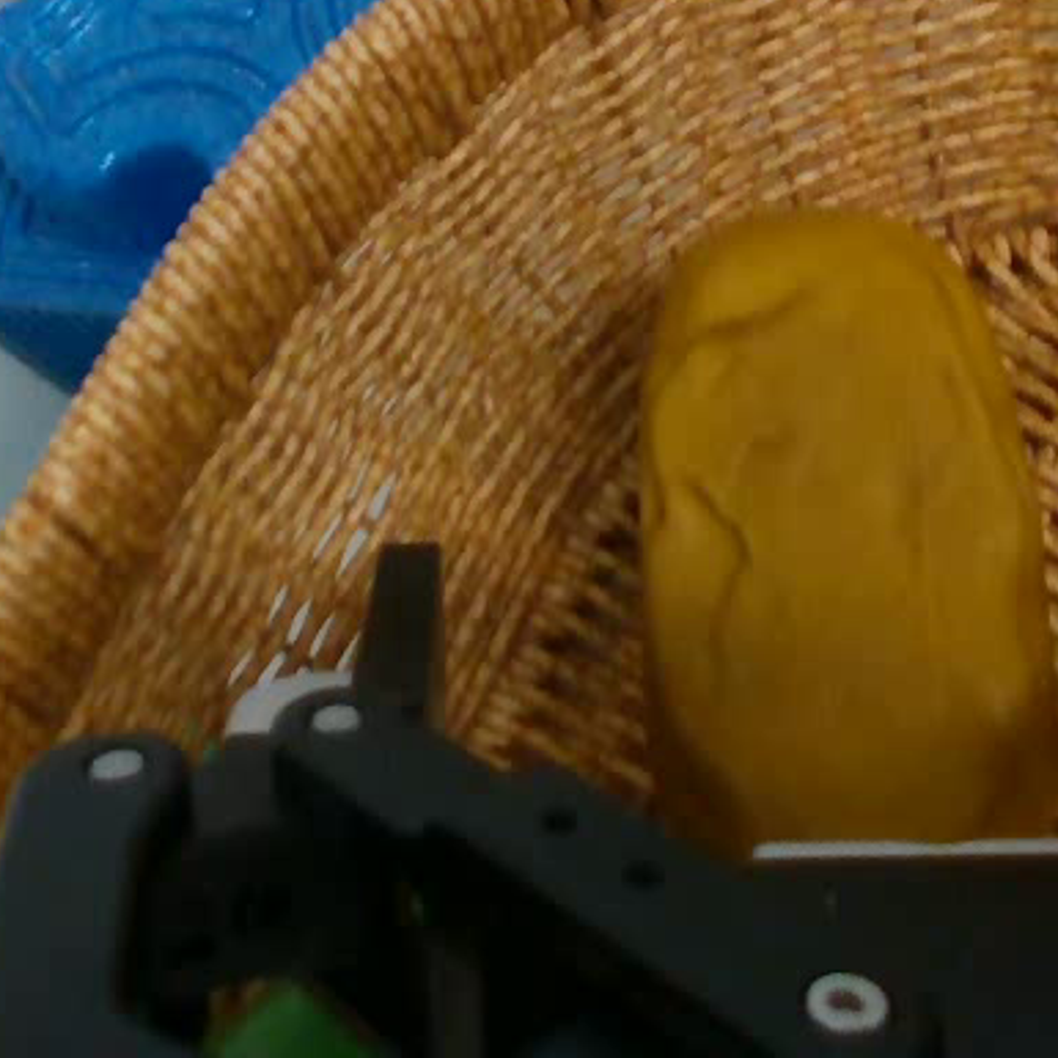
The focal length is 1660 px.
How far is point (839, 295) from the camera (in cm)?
20.8
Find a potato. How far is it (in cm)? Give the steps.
Position in the image: (842, 523)
Edge pixels: (640, 539), (1043, 516)
Apparent size = √((1043 - 640)² + (539 - 516)²) = 404 px
Physical size ≈ 4.8 cm
Depth = focal length × physical size / apparent size = 1660 × 4.8 / 404 = 19.7 cm
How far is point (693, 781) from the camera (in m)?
0.20
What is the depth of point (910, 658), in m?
0.19
